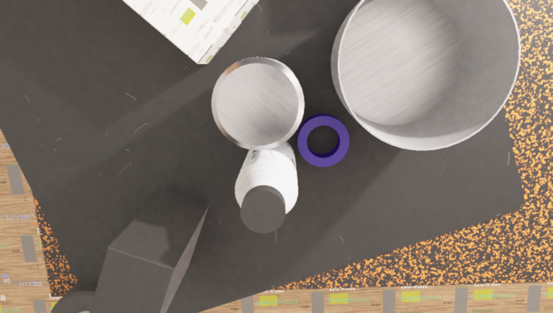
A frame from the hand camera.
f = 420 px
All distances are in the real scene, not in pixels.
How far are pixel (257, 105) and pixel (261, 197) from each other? about 2.6 inches
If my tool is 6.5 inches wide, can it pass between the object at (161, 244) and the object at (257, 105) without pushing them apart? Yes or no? no
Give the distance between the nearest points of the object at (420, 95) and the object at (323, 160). about 0.5 inches
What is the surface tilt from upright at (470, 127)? about 0 deg
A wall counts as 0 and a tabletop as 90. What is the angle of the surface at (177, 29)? about 90 deg
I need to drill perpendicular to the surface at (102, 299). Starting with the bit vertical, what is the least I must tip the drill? about 0 deg
